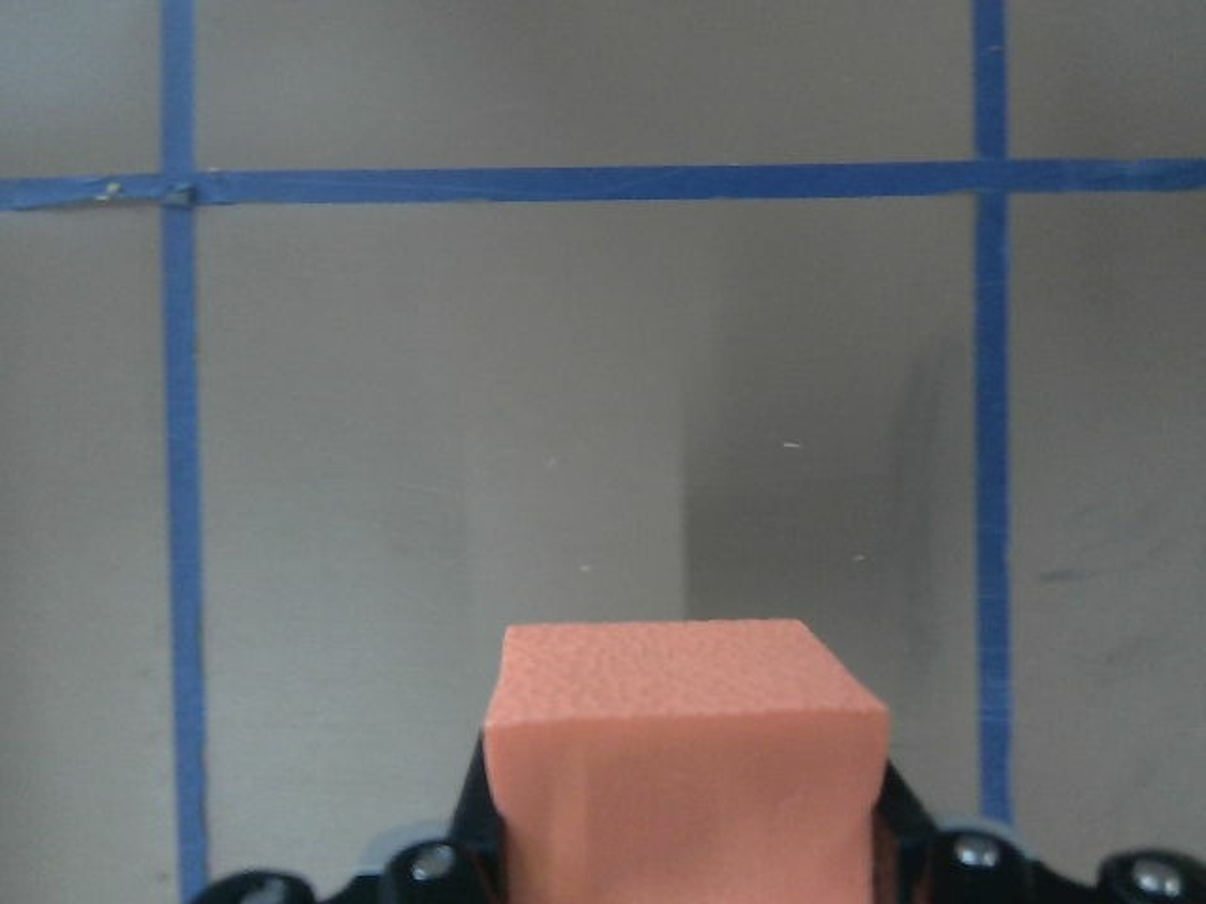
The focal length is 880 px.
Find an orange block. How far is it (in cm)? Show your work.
Pixel: (675, 761)
Edges: (487, 761), (884, 761)
Size in pixels = 884 - 487 = 397 px
True size: about 5.5 cm
Depth = focal length * true size / size in pixels = 880 * 5.5 / 397 = 12.2 cm
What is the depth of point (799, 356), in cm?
25.9
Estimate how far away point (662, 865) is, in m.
0.119
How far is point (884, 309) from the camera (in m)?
0.258
